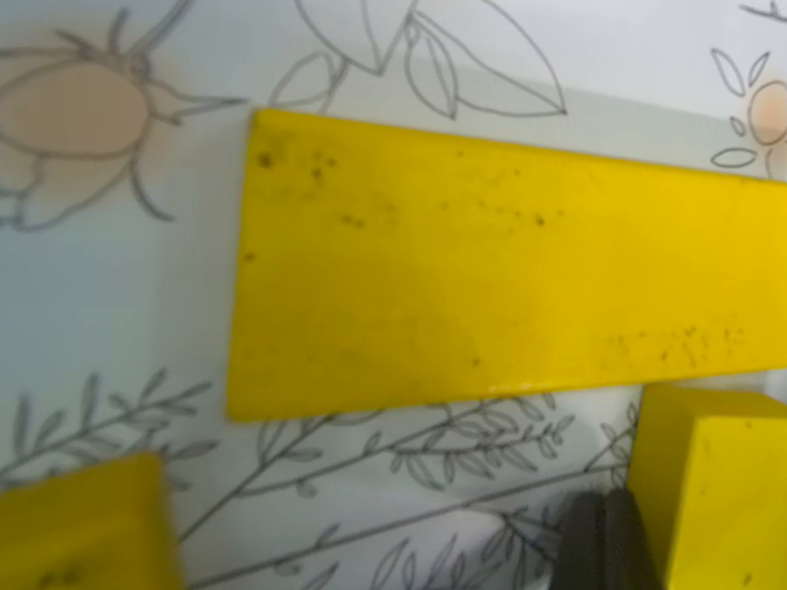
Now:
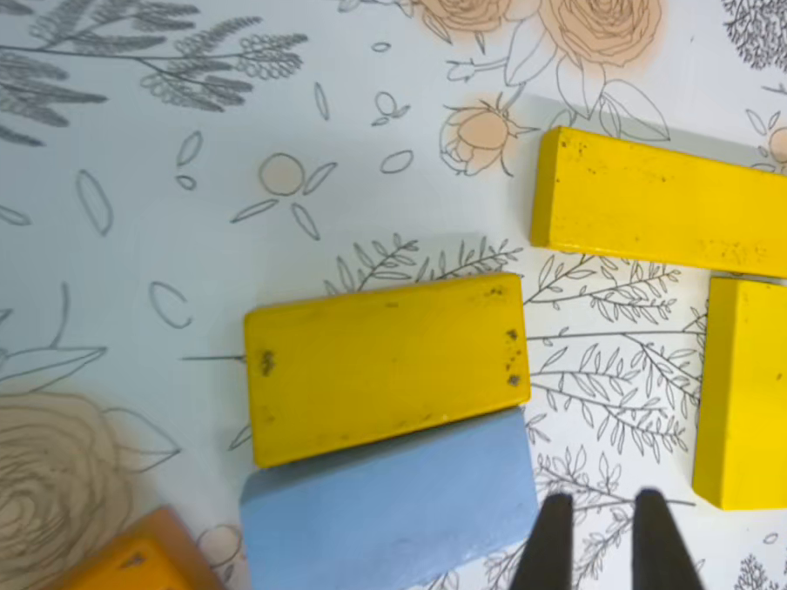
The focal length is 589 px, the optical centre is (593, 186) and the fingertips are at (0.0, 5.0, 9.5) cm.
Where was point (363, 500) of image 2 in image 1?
out of view
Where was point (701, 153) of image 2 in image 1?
[623, 150]
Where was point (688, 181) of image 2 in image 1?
[594, 218]
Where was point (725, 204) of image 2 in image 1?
[671, 254]
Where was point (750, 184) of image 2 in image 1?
[719, 206]
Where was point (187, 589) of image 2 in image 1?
out of view
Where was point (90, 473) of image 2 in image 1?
out of view
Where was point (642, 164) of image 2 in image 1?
[487, 192]
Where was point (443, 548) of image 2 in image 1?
out of view
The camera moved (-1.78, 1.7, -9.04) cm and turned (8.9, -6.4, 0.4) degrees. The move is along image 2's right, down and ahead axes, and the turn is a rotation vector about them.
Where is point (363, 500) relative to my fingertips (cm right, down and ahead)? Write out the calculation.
Match in image 1: out of view, so can't triangulate
Depth by eye: about 12.7 cm
Right of the camera: about -5.0 cm
Down from the camera: about 6.4 cm
Offset = (right, down, depth) - fingertips = (-5.0, 6.4, 12.7) - (0.0, 5.0, 9.5) = (-5.0, 1.4, 3.2) cm
Between the fingers? no
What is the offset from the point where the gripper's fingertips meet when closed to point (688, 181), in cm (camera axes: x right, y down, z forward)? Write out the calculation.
Match in image 1: (594, 218)
Lens distortion: small
Corrected for the turn = (594, 218) rotated by (-8.9, 6.4, -0.4) degrees = (661, 312)
Disparity in y = 312 - 181 = 131 px
Pixels from centre = 312 - 186 = 126 px
Depth = (focal length * move down - pixels from centre * move ahead) / disparity = (589 * 1.7 - 126 * (-9.04)) / 131 = (1001.3 - (-1139.04)) / 131 = 2140.34 / 131 = 16.3 cm
Right of the camera = (x - centre x) * depth / focal length = (688 - 593) * 16.3 / 589 = 2.6 cm
Down from the camera = (y - centre y) * depth / focal length = (181 - 186) * 16.3 / 589 = -0.1 cm
Offset = (right, down, depth) - fingertips = (2.6, -0.1, 16.3) - (0.0, 5.0, 9.5) = (2.6, -5.1, 6.8) cm
Between the fingers? no
